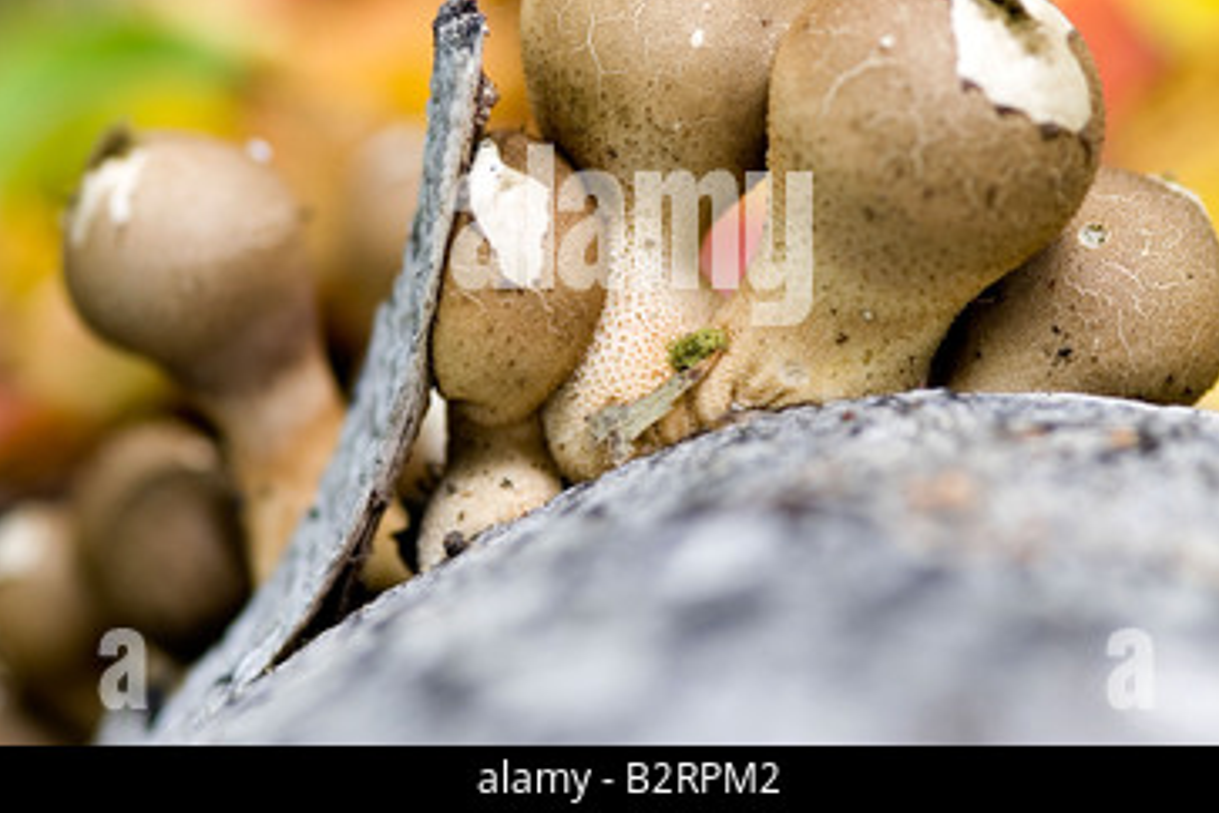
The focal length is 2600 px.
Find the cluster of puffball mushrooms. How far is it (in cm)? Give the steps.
Pixel: (649, 337)
Edge pixels: (95, 327), (1193, 196)
Size in pixels = √((1193 - 95)² + (327 - 196)²) = 1106 px
True size ≈ 9.8 cm
Depth = focal length · true size / size in pixels = 2600 · 9.8 / 1106 = 23.0 cm
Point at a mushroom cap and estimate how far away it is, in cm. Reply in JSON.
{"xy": [935, 122], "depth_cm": 20.7}
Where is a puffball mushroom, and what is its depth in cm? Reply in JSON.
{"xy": [649, 105], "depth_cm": 22.9}
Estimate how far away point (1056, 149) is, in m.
0.210
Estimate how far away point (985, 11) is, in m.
0.211
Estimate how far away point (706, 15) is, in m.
0.225
